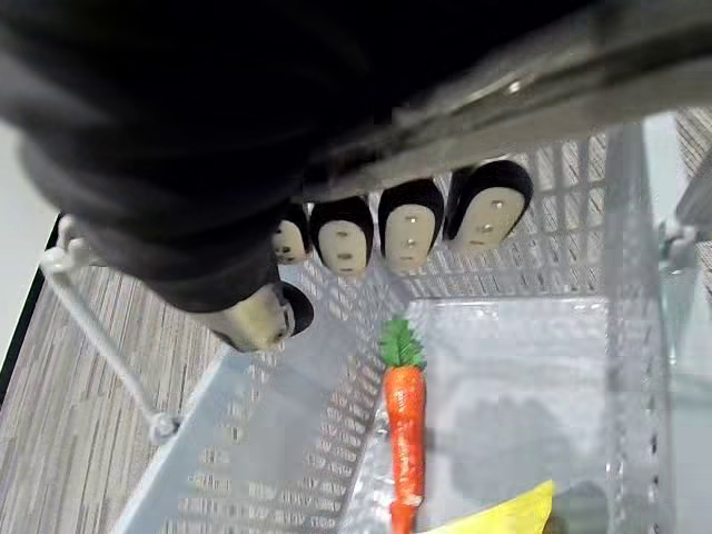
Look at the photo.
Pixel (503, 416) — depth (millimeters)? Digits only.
287
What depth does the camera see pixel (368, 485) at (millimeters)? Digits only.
310
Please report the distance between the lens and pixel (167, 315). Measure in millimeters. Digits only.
976
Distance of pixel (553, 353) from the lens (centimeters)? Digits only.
28.9
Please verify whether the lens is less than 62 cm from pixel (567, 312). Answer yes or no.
yes
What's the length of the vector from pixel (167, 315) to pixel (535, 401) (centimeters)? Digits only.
97.2
